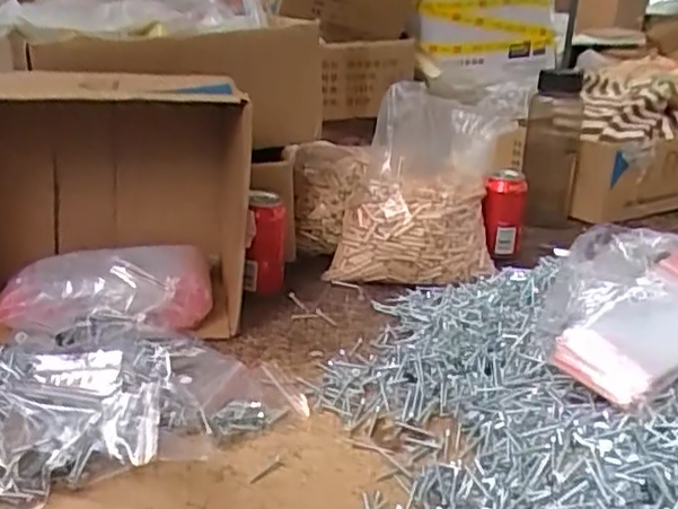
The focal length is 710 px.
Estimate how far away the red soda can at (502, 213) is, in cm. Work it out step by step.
Opposite edges: (508, 169), (497, 258)
Actual span ≈ 12.1 cm
Apparent span = √((508 − 497)² + (258 − 169)²) = 90 px
Distance = focal length × actual span / apparent span = 710 × 12.1 / 90 = 95.5 cm
